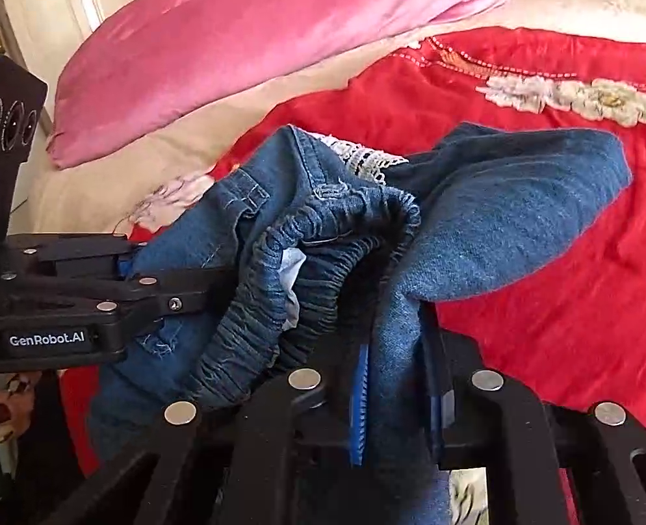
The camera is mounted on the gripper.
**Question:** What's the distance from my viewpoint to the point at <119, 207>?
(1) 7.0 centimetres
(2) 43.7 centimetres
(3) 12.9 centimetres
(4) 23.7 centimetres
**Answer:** 2

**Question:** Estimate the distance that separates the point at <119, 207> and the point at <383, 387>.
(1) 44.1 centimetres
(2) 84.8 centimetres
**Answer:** 1

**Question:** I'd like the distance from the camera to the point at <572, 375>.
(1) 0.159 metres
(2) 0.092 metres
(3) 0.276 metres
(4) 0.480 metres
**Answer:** 1

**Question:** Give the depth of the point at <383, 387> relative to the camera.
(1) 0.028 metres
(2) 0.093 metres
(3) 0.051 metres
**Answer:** 2

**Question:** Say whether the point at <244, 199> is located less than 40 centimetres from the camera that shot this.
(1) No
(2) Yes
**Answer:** 2

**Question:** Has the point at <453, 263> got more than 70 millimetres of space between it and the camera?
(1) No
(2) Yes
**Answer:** 2

